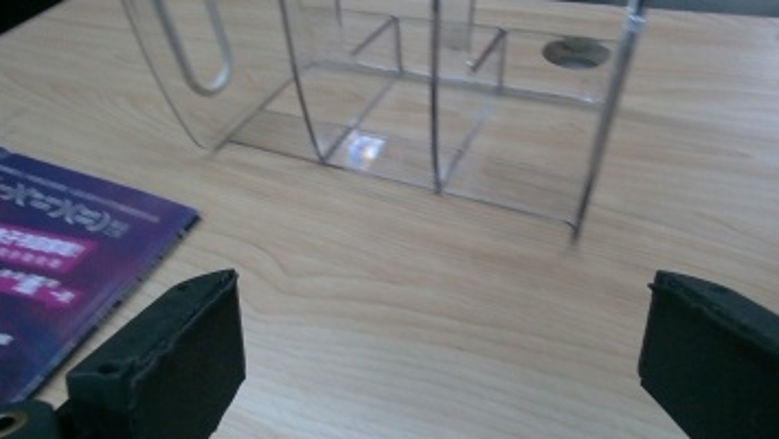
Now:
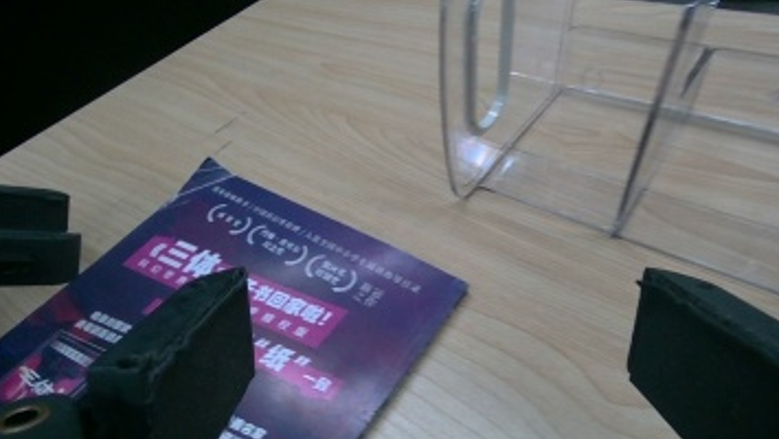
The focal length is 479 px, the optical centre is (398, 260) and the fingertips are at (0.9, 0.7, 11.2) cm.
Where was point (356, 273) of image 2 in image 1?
[109, 214]
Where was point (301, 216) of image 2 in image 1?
[68, 177]
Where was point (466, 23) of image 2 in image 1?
[153, 4]
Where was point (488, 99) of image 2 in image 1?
[213, 67]
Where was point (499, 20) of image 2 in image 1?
[202, 4]
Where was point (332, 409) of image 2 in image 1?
[71, 313]
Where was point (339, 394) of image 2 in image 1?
[79, 302]
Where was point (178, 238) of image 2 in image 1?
out of view
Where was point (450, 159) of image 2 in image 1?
[179, 114]
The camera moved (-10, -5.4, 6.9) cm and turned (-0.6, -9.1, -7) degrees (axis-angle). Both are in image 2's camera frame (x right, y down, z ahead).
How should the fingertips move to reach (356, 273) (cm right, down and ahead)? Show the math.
Match in image 1: (109, 214)
Lens distortion: small
Without the rotation = (109, 214) rotated by (0.6, 9.1, 7) degrees = (211, 185)
Parallax in x = 211 - 356 = -145 px
Pixels from centre = 211 - 398 = -187 px
Depth = (focal length · move right - pixels from centre · move ahead) / parallax = (479 · (-10) - (-187) · 6.9) / (-145) = (-4790 - (-1290.3)) / (-145) = -3499.7 / (-145) = 24.1 cm
Right of the camera = (x - centre x) · depth / focal length = (356 - 398) · 24.1 / 479 = -2.1 cm
Down from the camera = (y - centre y) · depth / focal length = (273 - 260) · 24.1 / 479 = 0.7 cm
From the fingertips = (right, down, depth) - fingertips = (-2.1, 0.7, 24.1) - (0.9, 0.7, 11.2) = (-3.0, 0.0, 12.9) cm
Is that point where the fingertips would close? no
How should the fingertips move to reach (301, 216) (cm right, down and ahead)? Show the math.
Match in image 1: (68, 177)
Lens distortion: small
Without the rotation = (68, 177) rotated by (0.6, 9.1, 7) degrees = (181, 147)
Parallax in x = 181 - 301 = -120 px
Pixels from centre = 181 - 398 = -217 px
Depth = (focal length · move right - pixels from centre · move ahead) / parallax = (479 · (-10) - (-217) · 6.9) / (-120) = (-4790 - (-1497.3)) / (-120) = -3292.7 / (-120) = 27.4 cm
Right of the camera = (x - centre x) · depth / focal length = (301 - 398) · 27.4 / 479 = -5.5 cm
Down from the camera = (y - centre y) · depth / focal length = (216 - 260) · 27.4 / 479 = -2.5 cm
From the fingertips = (right, down, depth) - fingertips = (-5.5, -2.5, 27.4) - (0.9, 0.7, 11.2) = (-6.4, -3.2, 16.2) cm
Is that point where the fingertips would close? no
